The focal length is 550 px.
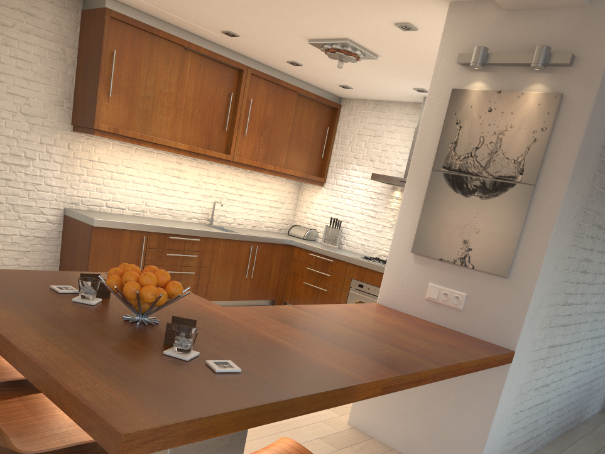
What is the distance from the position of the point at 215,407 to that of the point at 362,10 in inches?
132

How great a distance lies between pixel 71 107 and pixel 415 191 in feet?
11.9

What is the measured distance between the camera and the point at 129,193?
613 centimetres

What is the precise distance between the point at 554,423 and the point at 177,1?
4.59m

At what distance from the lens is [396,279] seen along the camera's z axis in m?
3.67

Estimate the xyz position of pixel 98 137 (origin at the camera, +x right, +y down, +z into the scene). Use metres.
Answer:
(-2.06, -0.88, 5.79)

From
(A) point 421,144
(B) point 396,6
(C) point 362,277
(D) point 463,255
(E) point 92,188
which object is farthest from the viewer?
(C) point 362,277

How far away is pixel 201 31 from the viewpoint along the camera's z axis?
5.75 m

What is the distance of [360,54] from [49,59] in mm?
2806

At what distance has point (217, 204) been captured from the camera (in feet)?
23.1

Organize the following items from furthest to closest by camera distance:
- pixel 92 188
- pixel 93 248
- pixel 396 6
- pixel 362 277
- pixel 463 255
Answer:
pixel 362 277
pixel 92 188
pixel 93 248
pixel 396 6
pixel 463 255

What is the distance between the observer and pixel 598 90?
118 inches

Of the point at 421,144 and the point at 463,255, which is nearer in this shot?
the point at 463,255

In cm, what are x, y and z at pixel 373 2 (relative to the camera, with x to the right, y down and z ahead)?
(46, -144, 394)

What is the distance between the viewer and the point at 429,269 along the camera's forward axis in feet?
11.5

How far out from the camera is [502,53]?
10.9 ft

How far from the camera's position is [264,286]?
23.1 ft

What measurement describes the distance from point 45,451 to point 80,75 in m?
4.64

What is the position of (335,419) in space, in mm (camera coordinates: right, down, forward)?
(246, 1397, 3849)

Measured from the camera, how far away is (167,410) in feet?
4.63

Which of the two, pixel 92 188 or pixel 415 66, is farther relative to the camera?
pixel 92 188

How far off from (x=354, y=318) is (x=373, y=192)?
4.26 meters

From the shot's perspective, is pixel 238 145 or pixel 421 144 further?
pixel 238 145
